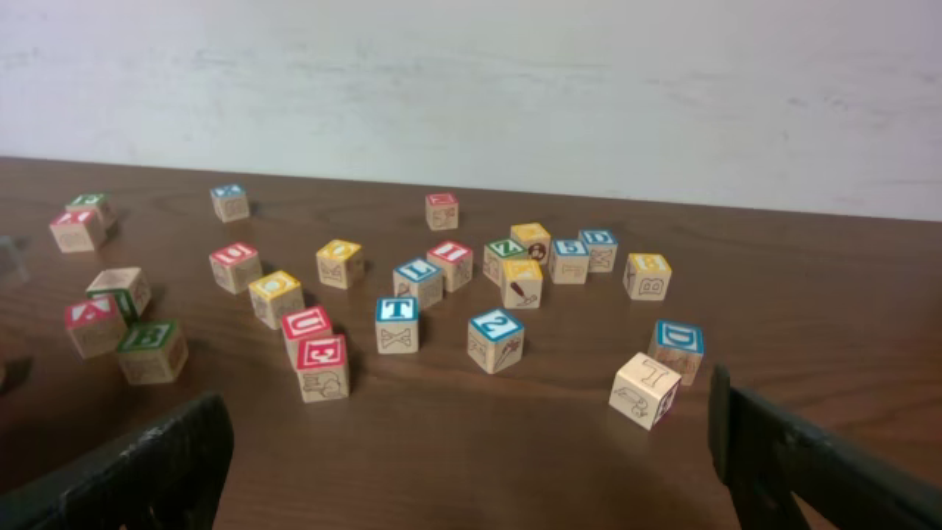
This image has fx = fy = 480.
If this photo were flipped left to right, which half would the block near <645, 380> appear in, right or left? Answer: Left.
If a gradient fades the image to black at its top edge, which of the red-faced cube near <449, 256> or the block near <645, 380> would be dimmed more? Answer: The red-faced cube.
If the red-faced cube near <449, 256> were shoved sideways into the block near <645, 380>, which side of the red-faced cube near <449, 256> would take the hit, left or right, as the camera sees it? Answer: Right.
